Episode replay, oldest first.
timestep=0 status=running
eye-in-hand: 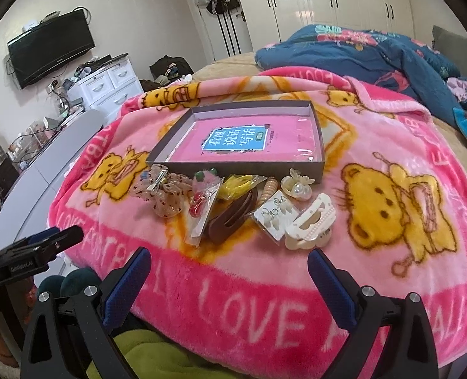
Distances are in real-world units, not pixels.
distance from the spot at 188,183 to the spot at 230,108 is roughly 25.9 cm
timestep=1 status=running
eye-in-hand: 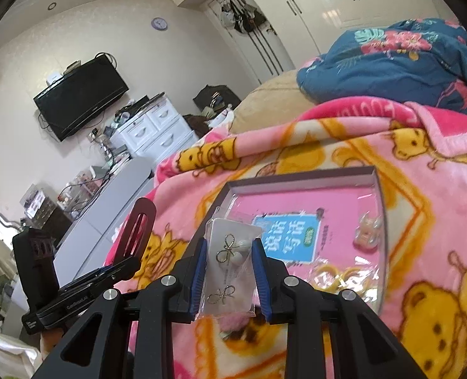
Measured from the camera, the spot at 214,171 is 55.0 cm away.
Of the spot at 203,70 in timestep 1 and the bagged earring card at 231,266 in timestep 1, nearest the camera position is the bagged earring card at 231,266 in timestep 1.
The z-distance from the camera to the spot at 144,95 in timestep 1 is 161.7 cm.
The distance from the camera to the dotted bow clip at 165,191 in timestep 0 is 26.5 cm.
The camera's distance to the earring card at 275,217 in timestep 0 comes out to 21.0 cm.
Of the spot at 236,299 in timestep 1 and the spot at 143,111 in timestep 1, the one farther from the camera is the spot at 143,111 in timestep 1.
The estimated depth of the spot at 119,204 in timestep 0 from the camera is 31.3 cm.
